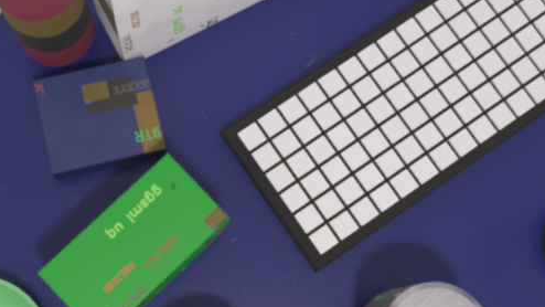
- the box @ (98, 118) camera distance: 73.3cm
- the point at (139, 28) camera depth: 69.4cm
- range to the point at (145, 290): 66.8cm
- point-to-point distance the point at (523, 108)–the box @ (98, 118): 32.9cm
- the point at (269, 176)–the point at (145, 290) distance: 13.9cm
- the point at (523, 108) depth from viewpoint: 77.4cm
